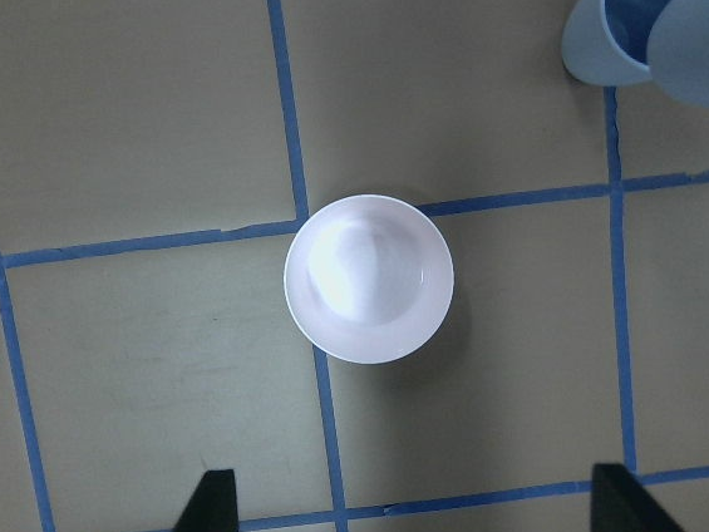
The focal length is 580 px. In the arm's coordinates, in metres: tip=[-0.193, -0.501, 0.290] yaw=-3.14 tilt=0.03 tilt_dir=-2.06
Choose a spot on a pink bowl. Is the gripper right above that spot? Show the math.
Pink bowl: at (369, 277)
Going straight down, the gripper lands at: (379, 310)
Error right in the image ≈ -0.007 m
Error up in the image ≈ 0.025 m
Image right, in the arm's axes = (cos(yaw), sin(yaw)) = (cos(-3.14), sin(-3.14)) = (-1.000, -0.002)
Image up, in the arm's axes = (-sin(yaw), cos(yaw)) = (0.002, -1.000)
Move = error right · image right + error up · image up = -0.007 · (-1.000, -0.002) + 0.025 · (0.002, -1.000) = (0.007, -0.025) m
Target = tip + move = (-0.193, -0.501) + (0.007, -0.025) = (-0.186, -0.526) m
Length of the move = √(0.007² + (-0.025)²) = 0.026 m
Lined up (within 0.02 m)? 0.026 ≥ 0.02, so no
